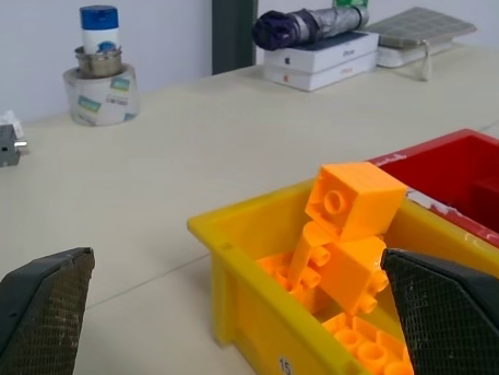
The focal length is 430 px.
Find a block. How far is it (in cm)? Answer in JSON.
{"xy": [355, 200], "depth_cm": 21.7}
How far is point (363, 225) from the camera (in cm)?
23.0
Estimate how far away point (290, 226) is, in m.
0.267
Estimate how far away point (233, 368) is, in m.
0.244
